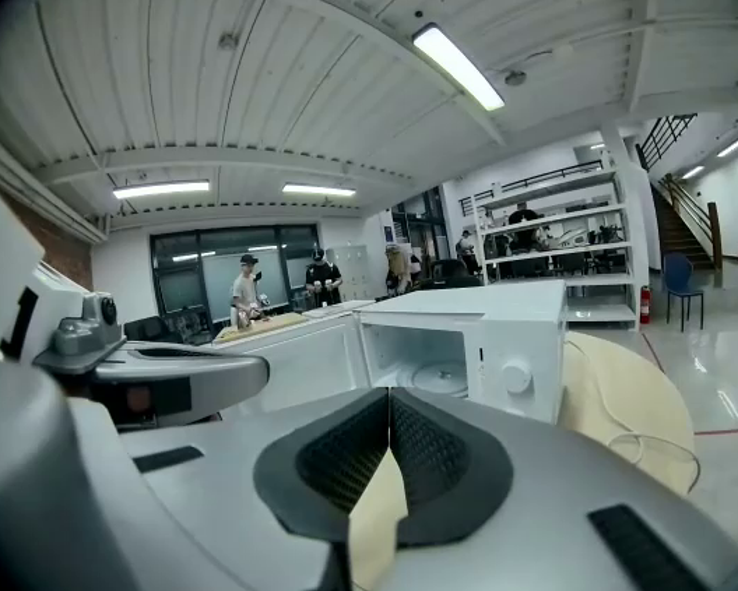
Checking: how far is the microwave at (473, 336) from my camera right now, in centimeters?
about 29.4 centimeters
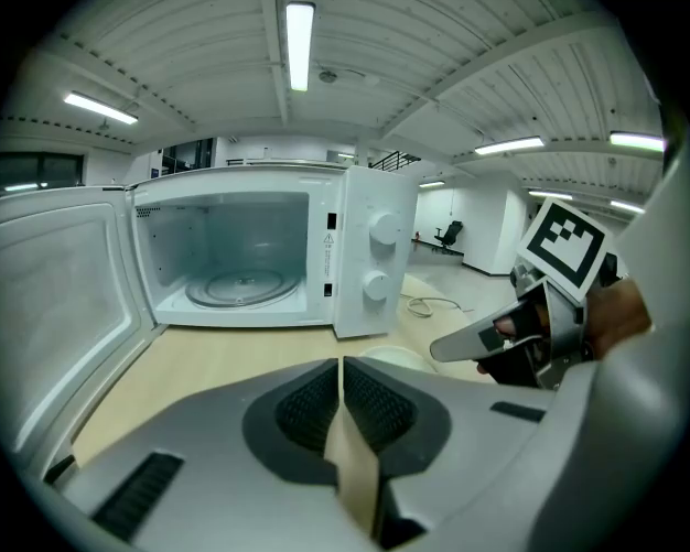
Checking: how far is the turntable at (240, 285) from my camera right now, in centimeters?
about 32.1 centimeters
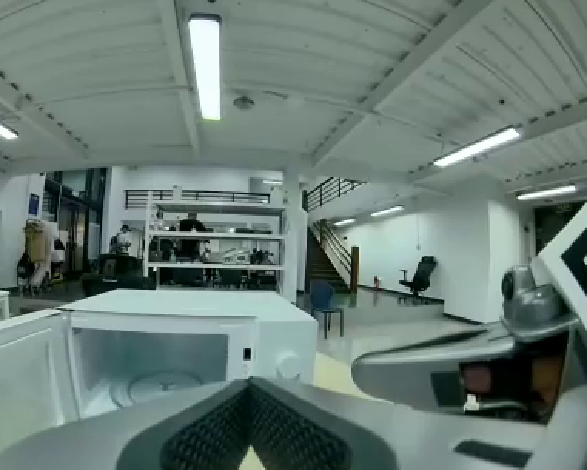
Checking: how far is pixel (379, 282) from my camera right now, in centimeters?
about 580.8 centimeters
